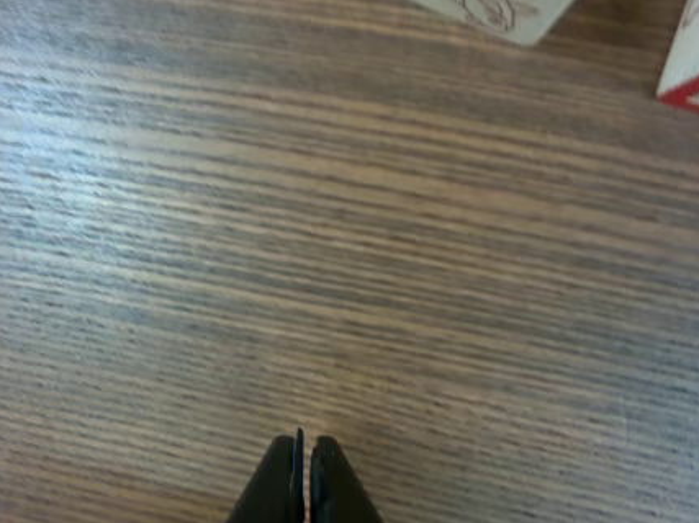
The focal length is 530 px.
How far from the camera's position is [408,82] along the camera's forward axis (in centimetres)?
10.9

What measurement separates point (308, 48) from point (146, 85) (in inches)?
1.39

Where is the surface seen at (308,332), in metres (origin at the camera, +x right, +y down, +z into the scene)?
(-0.009, 0.015, 0.110)

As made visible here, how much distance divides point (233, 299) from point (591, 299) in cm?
7.2

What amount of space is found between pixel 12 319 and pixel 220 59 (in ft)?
0.238

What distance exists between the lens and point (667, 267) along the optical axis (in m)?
0.109

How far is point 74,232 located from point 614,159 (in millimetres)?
112

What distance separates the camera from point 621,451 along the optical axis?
109 millimetres

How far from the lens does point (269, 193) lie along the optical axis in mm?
110

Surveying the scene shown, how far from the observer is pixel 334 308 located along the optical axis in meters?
0.110

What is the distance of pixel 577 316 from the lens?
0.358ft

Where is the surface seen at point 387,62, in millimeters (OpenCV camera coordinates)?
(7, -40, 109)

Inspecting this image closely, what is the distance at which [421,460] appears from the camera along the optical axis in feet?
0.360

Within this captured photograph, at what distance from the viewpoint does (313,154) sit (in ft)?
0.359

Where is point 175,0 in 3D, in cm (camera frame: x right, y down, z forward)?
(-3.7, -5.5, 10.9)

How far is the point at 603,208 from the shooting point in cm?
10.9

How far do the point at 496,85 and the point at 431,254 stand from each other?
0.036 m

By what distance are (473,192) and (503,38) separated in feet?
0.102
